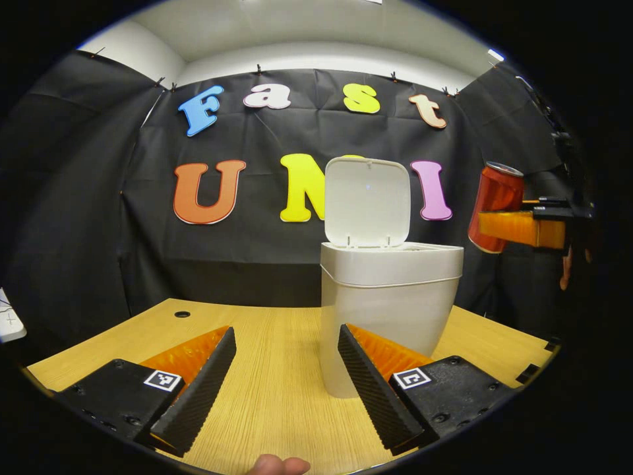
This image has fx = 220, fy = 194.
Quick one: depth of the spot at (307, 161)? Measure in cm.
74.9 cm
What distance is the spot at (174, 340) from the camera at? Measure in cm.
34.9 cm
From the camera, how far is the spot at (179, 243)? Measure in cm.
65.0 cm
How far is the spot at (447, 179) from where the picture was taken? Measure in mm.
770 mm
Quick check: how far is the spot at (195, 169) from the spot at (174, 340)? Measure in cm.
69.1 cm
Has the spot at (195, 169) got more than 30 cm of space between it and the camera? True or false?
true
